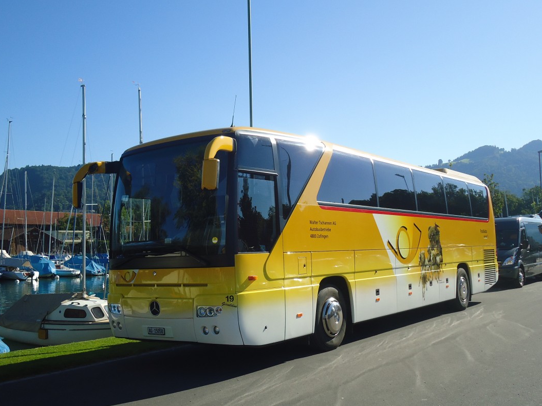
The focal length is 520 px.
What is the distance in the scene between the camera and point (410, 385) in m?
6.76

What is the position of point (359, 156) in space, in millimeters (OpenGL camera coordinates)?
(1891, 993, -11078)

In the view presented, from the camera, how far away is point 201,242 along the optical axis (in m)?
7.64

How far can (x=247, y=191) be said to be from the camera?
7940 mm

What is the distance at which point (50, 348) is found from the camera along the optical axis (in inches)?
435

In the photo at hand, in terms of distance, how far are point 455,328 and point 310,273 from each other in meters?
4.46

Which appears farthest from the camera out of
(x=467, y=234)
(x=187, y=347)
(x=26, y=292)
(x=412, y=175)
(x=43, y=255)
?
(x=43, y=255)

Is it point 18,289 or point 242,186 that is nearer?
point 242,186

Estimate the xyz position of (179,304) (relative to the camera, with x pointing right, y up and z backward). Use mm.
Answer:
(-1369, -1507, -7738)

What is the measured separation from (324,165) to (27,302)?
17788 millimetres

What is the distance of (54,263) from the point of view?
68.8 m

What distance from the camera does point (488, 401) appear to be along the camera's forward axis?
19.6 feet

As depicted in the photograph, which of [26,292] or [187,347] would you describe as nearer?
[187,347]

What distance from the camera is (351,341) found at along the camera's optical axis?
10.4 metres

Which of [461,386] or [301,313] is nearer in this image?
[461,386]

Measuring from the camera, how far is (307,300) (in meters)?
8.73

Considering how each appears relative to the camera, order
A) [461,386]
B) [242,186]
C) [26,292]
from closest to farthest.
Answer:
[461,386] → [242,186] → [26,292]

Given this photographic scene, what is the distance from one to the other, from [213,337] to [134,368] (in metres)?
1.97

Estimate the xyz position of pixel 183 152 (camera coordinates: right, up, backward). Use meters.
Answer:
(-1.36, 0.78, -8.14)

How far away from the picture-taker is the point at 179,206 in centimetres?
788

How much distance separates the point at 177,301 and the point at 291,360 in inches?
90.8

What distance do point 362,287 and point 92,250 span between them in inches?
2800

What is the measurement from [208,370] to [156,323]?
1.15 metres
